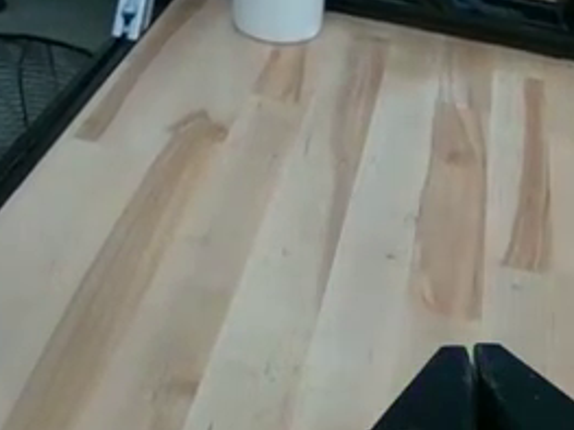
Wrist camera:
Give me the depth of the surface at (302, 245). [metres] 0.417 m.
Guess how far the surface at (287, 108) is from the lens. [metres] 0.523 m.
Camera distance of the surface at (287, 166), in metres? 0.472 m.
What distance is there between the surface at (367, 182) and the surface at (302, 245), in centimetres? 7.4 cm.
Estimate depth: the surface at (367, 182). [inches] 18.2 in.
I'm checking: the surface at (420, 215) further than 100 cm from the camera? No.
